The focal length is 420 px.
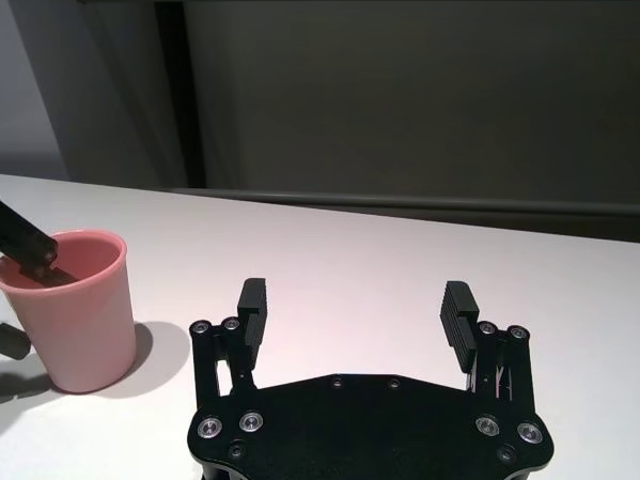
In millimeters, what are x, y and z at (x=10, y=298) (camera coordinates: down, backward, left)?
(31, -222, 163)

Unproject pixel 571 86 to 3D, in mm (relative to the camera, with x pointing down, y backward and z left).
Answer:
(-297, -796, -484)

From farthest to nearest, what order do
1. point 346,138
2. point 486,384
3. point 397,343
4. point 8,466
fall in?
point 346,138
point 397,343
point 8,466
point 486,384

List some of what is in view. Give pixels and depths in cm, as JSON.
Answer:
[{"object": "cup", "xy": [74, 311], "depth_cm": 23.0}]

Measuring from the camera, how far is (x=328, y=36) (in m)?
0.808

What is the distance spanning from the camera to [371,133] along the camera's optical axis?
0.897 m

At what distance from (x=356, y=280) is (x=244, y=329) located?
0.744ft

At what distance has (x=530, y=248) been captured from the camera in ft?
1.326

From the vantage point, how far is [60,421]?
249mm

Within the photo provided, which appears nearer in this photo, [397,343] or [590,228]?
[397,343]

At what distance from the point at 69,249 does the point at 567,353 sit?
1.119 feet

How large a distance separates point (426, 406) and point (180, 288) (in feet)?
0.954

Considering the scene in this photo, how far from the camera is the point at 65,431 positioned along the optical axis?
244mm

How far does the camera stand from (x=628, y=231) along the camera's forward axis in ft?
2.561

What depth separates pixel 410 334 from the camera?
30.8 cm

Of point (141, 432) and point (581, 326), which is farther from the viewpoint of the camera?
point (581, 326)

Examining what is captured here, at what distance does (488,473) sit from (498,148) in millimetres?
889

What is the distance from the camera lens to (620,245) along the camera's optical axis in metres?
0.407
